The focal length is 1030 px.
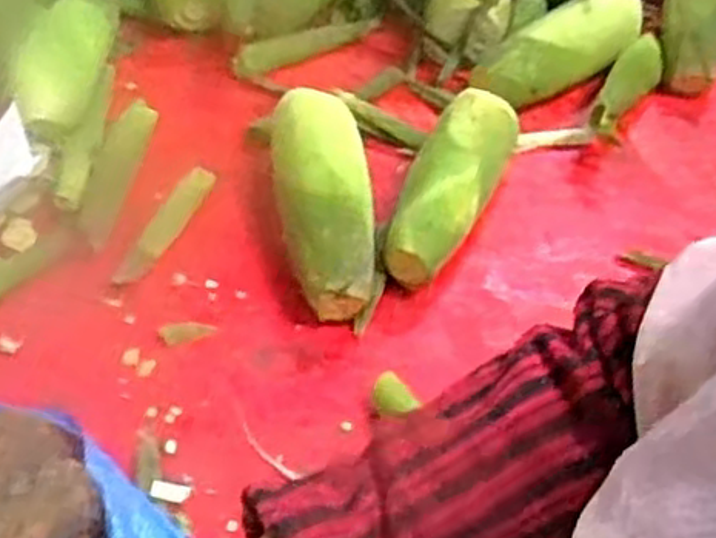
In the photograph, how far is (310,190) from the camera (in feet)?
2.525

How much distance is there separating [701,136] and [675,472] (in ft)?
2.276

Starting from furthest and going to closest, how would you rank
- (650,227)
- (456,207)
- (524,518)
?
(650,227)
(456,207)
(524,518)

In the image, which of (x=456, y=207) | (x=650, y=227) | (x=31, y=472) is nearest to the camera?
(x=31, y=472)

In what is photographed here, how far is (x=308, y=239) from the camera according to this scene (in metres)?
0.746

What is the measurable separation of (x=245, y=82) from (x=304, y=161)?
207 mm

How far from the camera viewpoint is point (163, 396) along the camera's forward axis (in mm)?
722

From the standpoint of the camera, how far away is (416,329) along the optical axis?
775mm

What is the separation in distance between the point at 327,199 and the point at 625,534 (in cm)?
49.4

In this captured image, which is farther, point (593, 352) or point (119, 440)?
point (119, 440)

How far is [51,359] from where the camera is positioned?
73.9 centimetres

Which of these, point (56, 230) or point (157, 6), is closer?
point (56, 230)

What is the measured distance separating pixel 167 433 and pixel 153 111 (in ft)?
1.043

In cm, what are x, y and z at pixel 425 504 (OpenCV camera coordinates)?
(2.7, 9.5, 41.3)

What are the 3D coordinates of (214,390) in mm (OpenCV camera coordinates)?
(-101, 86, 725)

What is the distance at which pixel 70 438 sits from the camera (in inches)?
25.43

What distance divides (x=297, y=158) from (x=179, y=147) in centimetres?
14.9

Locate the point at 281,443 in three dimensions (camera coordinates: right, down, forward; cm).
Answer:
(-5.2, 11.8, 69.8)

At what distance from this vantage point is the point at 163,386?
2.391ft

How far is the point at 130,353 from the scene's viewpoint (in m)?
0.749

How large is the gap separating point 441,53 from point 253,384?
404 mm

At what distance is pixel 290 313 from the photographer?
780mm
